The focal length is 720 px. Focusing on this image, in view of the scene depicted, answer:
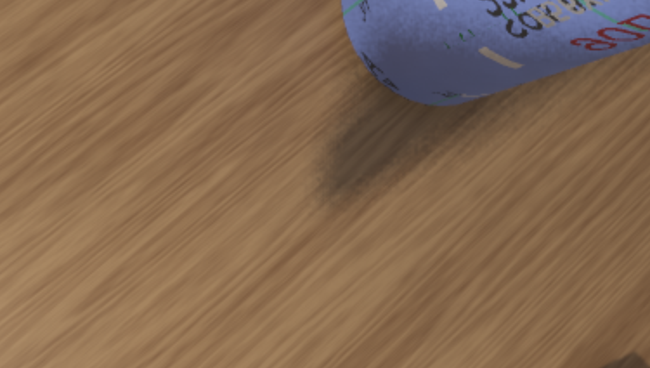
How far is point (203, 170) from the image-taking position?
0.216 metres

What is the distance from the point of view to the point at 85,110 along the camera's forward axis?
8.10 inches

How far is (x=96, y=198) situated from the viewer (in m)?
0.205

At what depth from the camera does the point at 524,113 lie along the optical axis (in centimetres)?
25.2

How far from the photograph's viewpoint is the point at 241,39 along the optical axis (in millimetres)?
222
